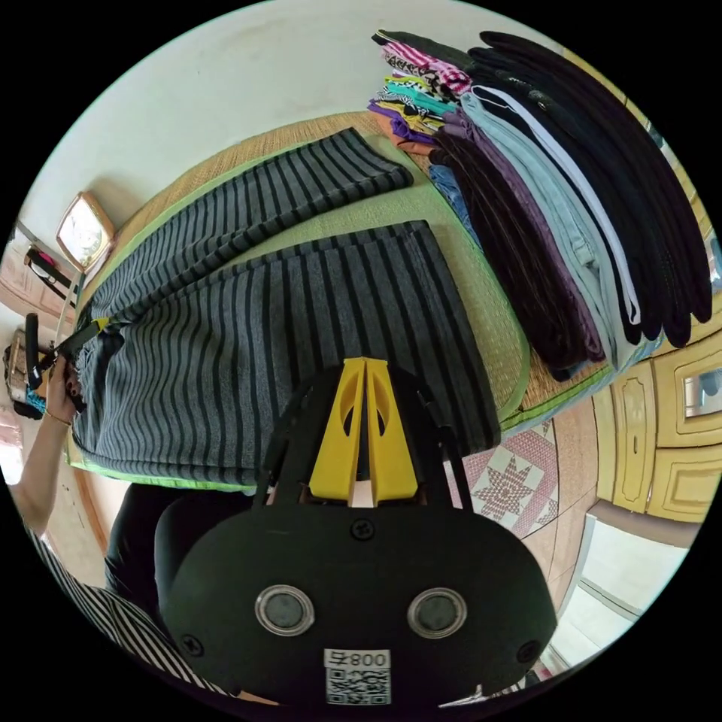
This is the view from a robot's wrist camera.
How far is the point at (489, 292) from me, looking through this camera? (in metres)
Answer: 0.219 metres
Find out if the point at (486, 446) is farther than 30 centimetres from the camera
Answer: no
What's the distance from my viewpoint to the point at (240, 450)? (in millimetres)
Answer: 188 millimetres
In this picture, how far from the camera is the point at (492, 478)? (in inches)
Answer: 27.2 inches
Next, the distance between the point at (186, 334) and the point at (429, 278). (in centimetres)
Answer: 31.0 centimetres
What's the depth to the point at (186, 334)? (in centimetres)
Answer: 21.9 centimetres
